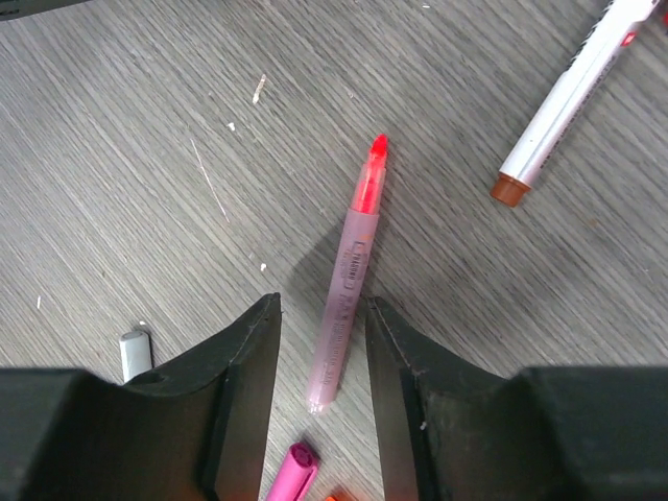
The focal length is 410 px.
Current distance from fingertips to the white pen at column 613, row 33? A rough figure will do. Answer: 0.12 m
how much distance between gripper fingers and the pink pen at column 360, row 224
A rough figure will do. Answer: 0.03 m
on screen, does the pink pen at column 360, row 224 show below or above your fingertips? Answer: above
